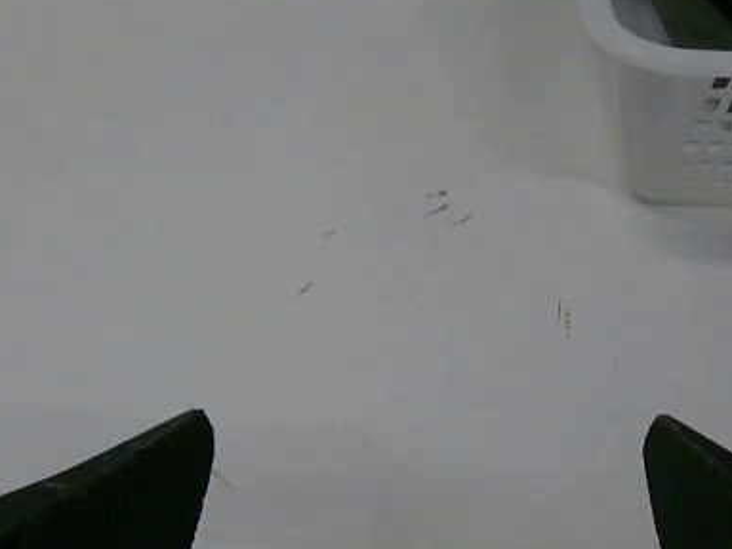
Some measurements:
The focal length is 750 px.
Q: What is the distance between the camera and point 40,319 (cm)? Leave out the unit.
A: 34.8
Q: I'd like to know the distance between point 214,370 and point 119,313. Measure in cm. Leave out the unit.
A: 5.7
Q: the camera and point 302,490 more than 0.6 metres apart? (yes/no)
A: No
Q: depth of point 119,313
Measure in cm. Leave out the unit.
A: 34.6
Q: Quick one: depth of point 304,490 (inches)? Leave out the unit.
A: 11.0
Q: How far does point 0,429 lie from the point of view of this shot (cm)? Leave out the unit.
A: 31.0
